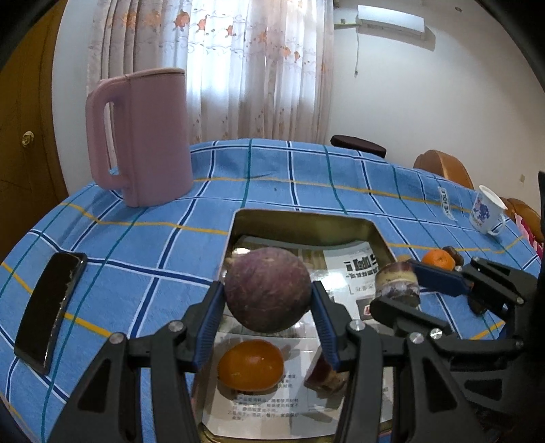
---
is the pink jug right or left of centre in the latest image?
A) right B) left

B) left

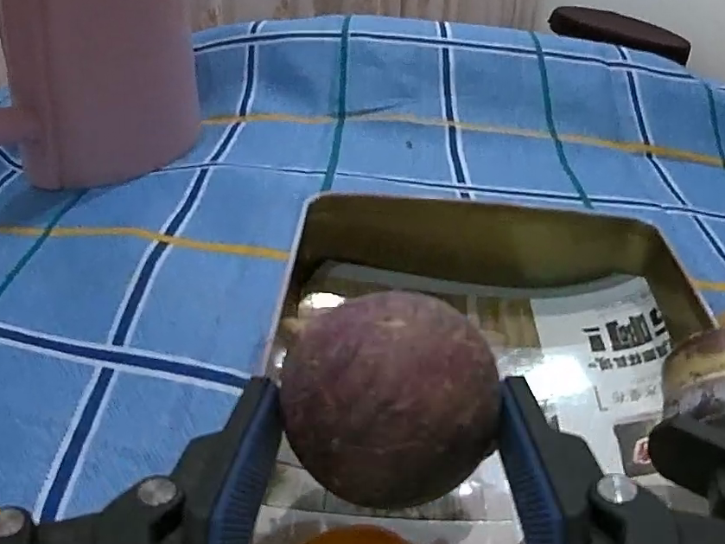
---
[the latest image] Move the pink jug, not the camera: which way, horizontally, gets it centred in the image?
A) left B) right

B) right

